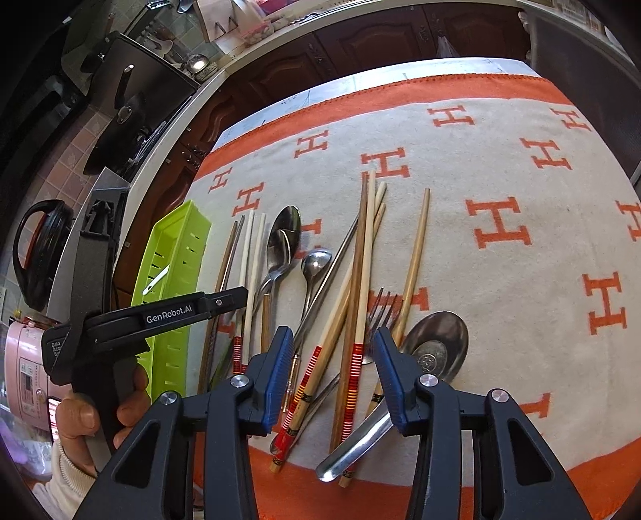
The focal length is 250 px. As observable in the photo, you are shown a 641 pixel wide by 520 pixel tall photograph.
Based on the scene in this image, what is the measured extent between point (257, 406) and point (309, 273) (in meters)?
0.143

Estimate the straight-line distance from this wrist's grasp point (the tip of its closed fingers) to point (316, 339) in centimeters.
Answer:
5.8

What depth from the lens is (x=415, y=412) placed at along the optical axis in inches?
2.66

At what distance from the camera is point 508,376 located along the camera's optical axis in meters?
0.116

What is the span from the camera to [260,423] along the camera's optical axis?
61mm

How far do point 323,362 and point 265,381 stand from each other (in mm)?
96

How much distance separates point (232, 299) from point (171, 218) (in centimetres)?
22.2

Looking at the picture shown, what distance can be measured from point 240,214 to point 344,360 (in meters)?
0.224

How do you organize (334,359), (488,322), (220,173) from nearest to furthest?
1. (488,322)
2. (334,359)
3. (220,173)

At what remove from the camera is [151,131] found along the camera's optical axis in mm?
572

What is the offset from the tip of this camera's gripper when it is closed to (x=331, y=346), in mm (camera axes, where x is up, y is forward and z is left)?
(-15, 42, 1)

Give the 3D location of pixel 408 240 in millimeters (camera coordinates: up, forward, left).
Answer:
(26, 182, -60)

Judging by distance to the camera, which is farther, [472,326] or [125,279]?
[125,279]

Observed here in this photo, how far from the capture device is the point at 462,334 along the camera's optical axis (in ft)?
0.422

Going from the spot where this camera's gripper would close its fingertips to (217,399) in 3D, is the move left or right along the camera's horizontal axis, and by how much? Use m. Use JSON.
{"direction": "left", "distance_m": 0.037}

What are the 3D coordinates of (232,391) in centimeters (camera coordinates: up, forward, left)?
(-3.9, 7.0, 3.2)

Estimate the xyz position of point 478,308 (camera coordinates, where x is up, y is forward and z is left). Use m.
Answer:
(-0.023, 0.142, -0.098)

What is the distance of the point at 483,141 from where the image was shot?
18.2cm

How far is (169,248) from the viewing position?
1.121 ft

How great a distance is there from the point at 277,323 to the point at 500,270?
182 mm

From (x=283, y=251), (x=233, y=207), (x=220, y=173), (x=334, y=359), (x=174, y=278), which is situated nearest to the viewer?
(x=334, y=359)

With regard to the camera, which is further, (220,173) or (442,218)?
(220,173)

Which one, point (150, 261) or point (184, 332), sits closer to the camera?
point (184, 332)

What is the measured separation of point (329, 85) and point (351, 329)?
43.2 cm

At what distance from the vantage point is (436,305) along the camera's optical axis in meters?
0.155

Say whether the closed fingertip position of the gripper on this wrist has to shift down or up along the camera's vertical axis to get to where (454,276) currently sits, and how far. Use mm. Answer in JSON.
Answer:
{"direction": "up", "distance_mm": 35}

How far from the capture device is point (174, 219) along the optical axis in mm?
310
